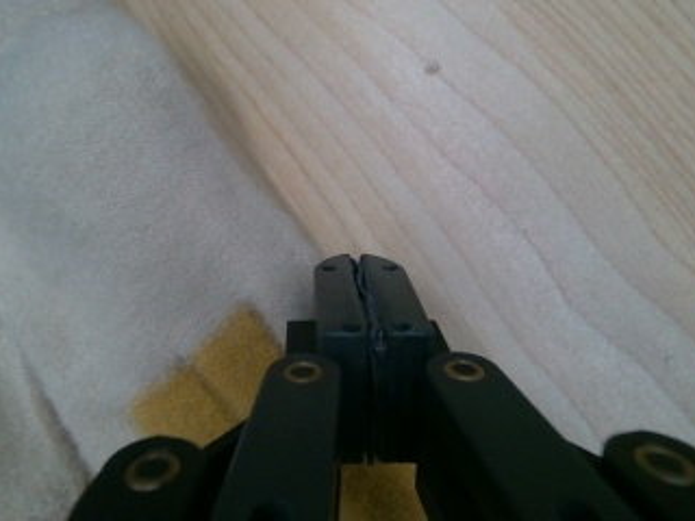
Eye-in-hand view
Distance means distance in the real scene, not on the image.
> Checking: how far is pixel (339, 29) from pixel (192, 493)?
12.1 cm.
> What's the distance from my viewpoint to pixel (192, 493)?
5.1 cm.
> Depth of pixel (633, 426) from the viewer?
11.2 cm.
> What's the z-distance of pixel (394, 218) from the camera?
12.1 cm.
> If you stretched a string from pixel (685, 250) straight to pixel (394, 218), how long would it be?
7.0 cm.
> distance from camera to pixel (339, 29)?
13.0 cm.
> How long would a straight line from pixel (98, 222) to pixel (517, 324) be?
10.2 cm.
